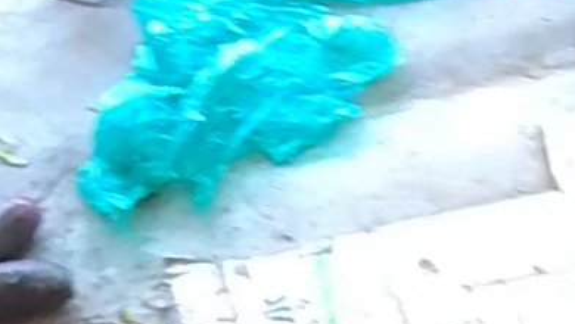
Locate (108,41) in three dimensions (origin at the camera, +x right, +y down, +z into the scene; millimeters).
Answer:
(-228, -153, 1123)

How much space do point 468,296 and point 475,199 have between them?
124mm

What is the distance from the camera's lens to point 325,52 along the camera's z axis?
3.509 feet

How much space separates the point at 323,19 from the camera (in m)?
1.091

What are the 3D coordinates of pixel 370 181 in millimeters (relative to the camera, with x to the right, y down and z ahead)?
(91, 21, 970)

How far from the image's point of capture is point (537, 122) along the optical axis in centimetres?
101.6

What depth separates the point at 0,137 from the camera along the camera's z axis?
40.39 inches

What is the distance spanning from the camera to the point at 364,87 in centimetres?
106.0

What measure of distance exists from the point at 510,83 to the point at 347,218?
297 millimetres

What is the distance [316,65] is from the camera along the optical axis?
3.465 feet

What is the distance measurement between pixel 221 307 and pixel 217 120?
0.219m

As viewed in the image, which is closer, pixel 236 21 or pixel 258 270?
pixel 258 270

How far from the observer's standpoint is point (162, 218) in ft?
3.113

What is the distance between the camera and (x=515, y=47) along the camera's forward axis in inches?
44.11

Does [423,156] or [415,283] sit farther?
[423,156]

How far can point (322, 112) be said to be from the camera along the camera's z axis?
1030 millimetres

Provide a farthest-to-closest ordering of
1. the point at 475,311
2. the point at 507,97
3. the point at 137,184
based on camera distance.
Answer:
the point at 507,97, the point at 137,184, the point at 475,311

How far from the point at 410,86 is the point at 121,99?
1.144ft

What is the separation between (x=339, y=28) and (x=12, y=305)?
1.637 feet

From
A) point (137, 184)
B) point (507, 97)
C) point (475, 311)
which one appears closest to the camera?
point (475, 311)

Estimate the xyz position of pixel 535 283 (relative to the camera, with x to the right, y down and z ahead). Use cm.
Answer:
(24.2, 11.8, 87.3)

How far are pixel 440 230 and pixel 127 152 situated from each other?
33.8 cm

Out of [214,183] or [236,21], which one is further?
[236,21]
